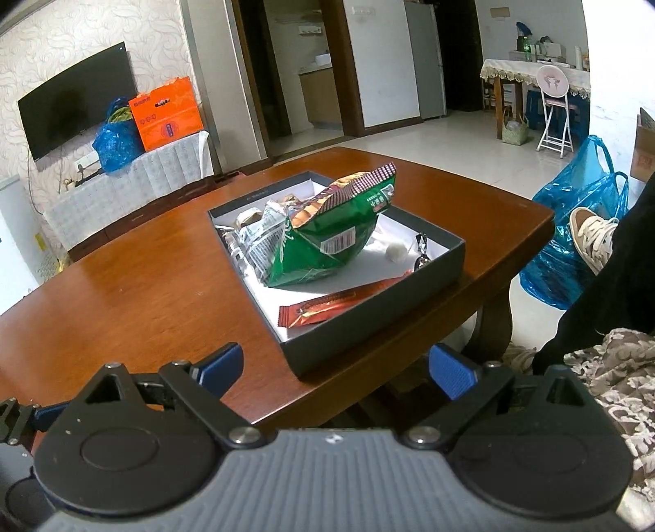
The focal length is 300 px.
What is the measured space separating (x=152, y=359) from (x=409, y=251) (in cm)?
29.4

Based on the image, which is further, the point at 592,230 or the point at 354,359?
the point at 592,230

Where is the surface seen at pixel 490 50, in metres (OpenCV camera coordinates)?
(2.383, -3.352, 3.210)

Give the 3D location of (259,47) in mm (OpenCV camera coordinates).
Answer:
(-930, -2901, 3064)

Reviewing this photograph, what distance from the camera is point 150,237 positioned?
53.2 cm

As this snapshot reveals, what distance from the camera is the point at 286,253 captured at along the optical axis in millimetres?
294

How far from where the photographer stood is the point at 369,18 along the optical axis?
7.641 ft

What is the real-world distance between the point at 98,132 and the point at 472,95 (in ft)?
15.743

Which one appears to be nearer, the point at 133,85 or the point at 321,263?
the point at 321,263

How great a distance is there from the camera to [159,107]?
1545mm

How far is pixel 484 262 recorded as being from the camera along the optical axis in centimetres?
30.5

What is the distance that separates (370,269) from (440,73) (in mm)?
4003

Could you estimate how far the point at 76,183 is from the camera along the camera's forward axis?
5.687 feet

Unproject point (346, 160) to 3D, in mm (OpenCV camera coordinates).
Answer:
(33, -257, 667)

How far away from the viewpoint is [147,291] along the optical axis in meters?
0.371

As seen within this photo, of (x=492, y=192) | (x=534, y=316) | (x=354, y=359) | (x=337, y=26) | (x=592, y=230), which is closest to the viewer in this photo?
(x=354, y=359)

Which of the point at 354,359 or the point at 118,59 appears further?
the point at 118,59

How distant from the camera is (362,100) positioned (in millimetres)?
2790

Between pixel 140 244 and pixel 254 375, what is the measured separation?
0.437m

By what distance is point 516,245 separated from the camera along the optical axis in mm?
320

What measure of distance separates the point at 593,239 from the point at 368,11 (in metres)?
3.187

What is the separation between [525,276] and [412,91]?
120.38 inches

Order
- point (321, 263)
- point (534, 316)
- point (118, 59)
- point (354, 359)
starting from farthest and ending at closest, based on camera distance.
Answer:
point (118, 59), point (534, 316), point (321, 263), point (354, 359)
